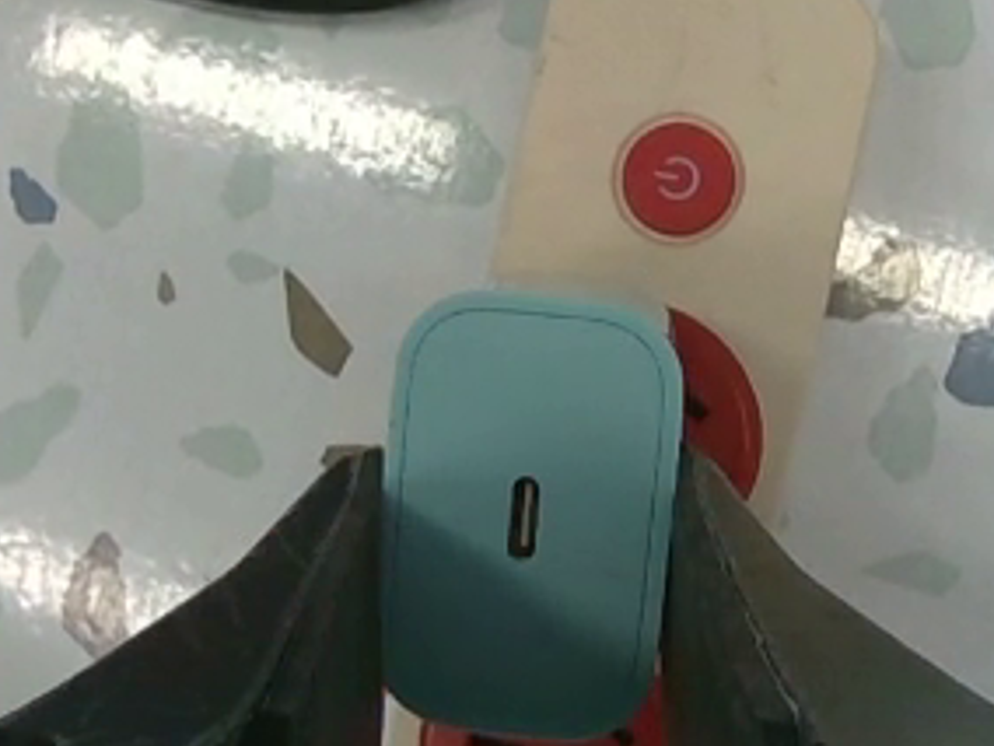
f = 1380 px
To bring the teal plug to the beige power strip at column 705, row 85, is the motion to the right or to the left in the image?
right
Considering only horizontal position, should the red switch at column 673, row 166 be moved right or left to be centred in the frame?
left
For reaching the red switch, does the teal plug go up or down in the picture?
up
